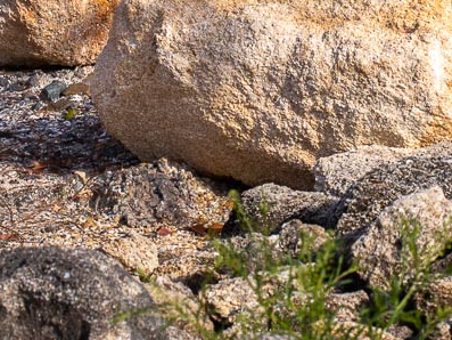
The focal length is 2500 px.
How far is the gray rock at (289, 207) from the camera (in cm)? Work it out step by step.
Edge pixels: (240, 200), (334, 216)
True size ≈ 18.4 cm
Apparent size = √((334 - 240)² + (216 - 200)²) = 95 px
Depth = focal length · true size / apparent size = 2500 · 18.4 / 95 = 484.2 cm
